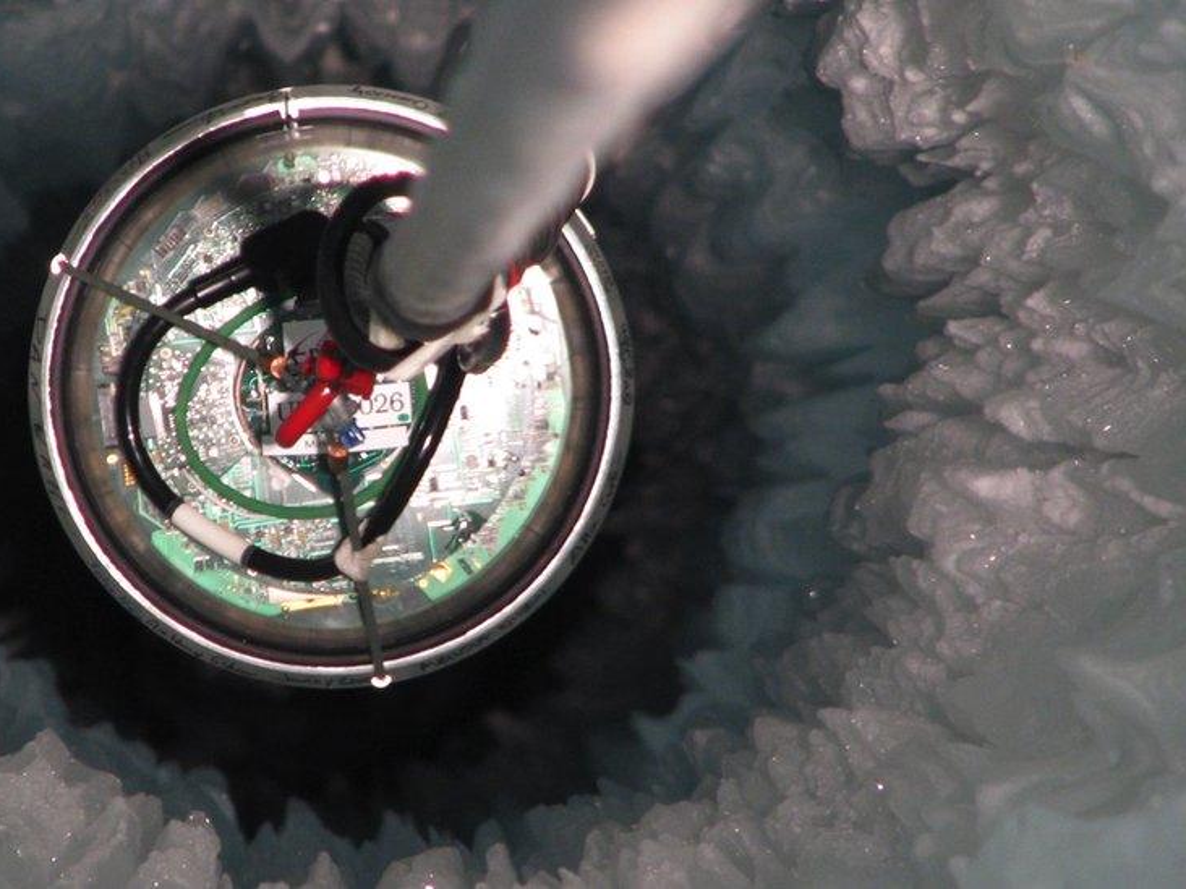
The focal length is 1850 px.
Pixel (x=904, y=125) — depth?
1) 125.7 cm
2) 89.4 cm
3) 176.6 cm
-> 2)
Quick one: depth of the metal rim?
1) 42.5 cm
2) 67.0 cm
3) 105.8 cm
-> 3)
What distance separates the metal rim at (x=54, y=421) from the red component at (x=324, y=392)?
1) 18.8 cm
2) 6.1 cm
3) 8.9 cm
4) 12.9 cm
-> 1)
Pixel (x=640, y=488) is how far from the camera?
1) 188.7 cm
2) 332.7 cm
3) 107.0 cm
4) 586.7 cm
-> 3)
Tell me how far it is between the circuit board at (x=247, y=412) and the thin wire at (x=358, y=583).
1) 25.9 cm
2) 5.4 cm
3) 56.9 cm
4) 11.8 cm
-> 4)
